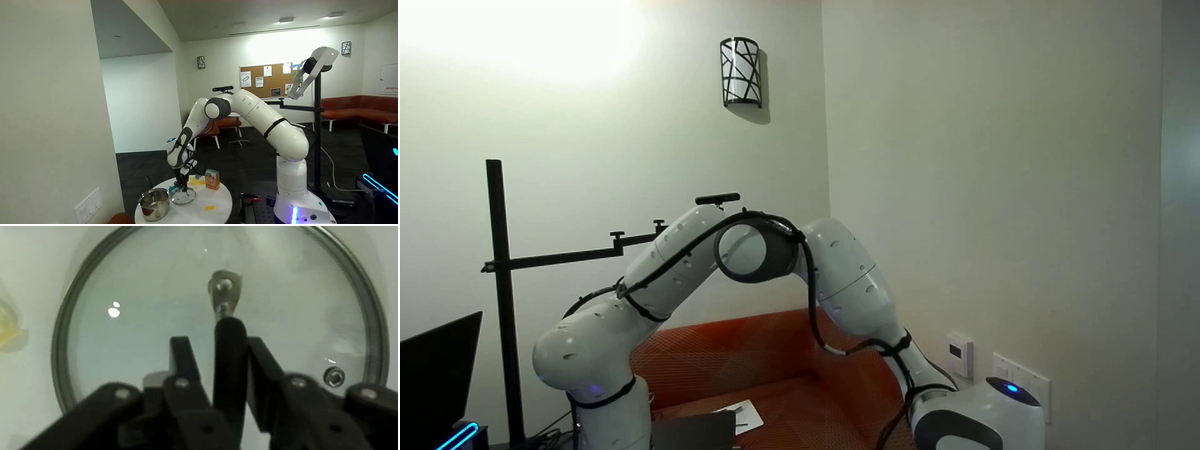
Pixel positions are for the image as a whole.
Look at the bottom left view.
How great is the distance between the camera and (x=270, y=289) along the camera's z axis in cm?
21.9

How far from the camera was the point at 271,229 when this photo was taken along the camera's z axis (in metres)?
0.212

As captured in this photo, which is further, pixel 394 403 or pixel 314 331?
pixel 314 331

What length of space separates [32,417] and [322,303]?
0.562ft

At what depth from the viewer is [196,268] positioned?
21.4 centimetres

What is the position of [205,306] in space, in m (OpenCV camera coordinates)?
(0.003, -0.017, 0.220)

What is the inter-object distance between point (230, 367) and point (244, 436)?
0.090m

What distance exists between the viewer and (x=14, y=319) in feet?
0.707

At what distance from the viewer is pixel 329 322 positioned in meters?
0.226

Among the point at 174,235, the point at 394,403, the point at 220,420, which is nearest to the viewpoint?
the point at 220,420

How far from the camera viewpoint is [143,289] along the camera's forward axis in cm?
21.6

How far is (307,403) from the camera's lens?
0.123 metres

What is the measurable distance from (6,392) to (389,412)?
0.192 metres

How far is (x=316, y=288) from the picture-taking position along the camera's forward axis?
22.1 centimetres

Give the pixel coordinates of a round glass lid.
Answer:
(135, 273)

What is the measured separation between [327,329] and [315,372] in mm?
24

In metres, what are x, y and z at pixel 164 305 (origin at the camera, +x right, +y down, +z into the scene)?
(-0.019, -0.017, 0.218)

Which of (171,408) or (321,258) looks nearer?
(171,408)
